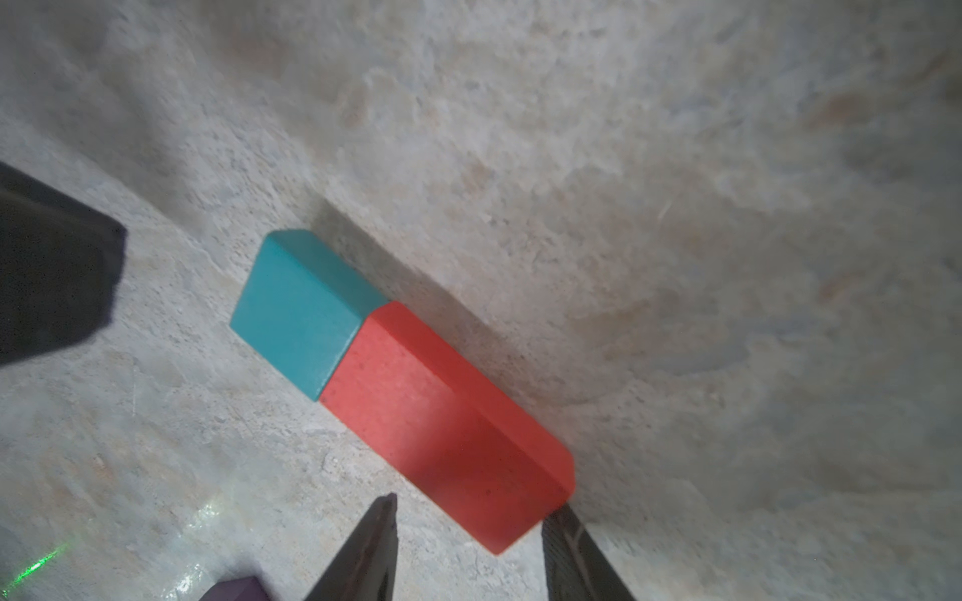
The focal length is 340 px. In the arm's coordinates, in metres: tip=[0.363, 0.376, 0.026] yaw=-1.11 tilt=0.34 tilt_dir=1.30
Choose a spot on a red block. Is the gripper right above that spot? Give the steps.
Red block: at (448, 426)
Spot straight below the gripper: (470, 507)
Error right in the picture ≈ -0.004 m
Error up in the picture ≈ 0.029 m
Picture right, in the arm's axes = (cos(yaw), sin(yaw)) = (cos(-1.11), sin(-1.11)) = (0.445, -0.896)
Picture up, in the arm's axes = (-sin(yaw), cos(yaw)) = (0.896, 0.445)
Move = error right · picture right + error up · picture up = -0.004 · (0.445, -0.896) + 0.029 · (0.896, 0.445) = (0.024, 0.016) m
New position = tip + move = (0.363, 0.376) + (0.024, 0.016) = (0.387, 0.392) m
Distance to move = √(0.024² + 0.016²) = 0.029 m
Lined up (within 0.02 m)? 0.029 ≥ 0.02, so no
